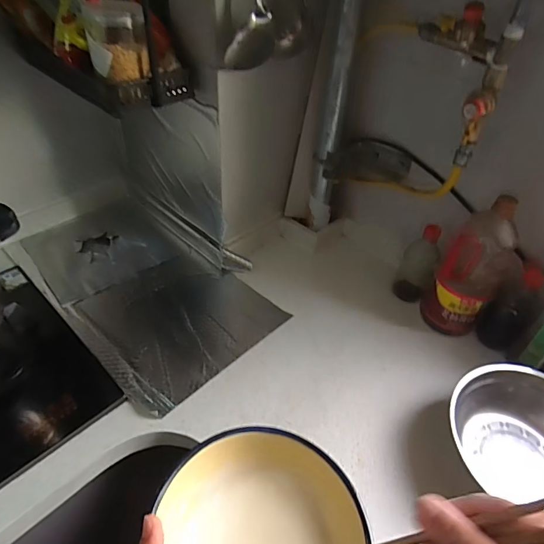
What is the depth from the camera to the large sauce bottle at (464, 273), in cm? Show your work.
Edge pixels: (518, 201), (422, 318)
True size across the view ≈ 28.7 cm
Size in the image = √((518 - 422)² + (318 - 201)²) = 151 px
Focal length ≈ 410 px
Depth = focal length × true size / size in the image = 410 × 28.7 / 151 = 77.9 cm
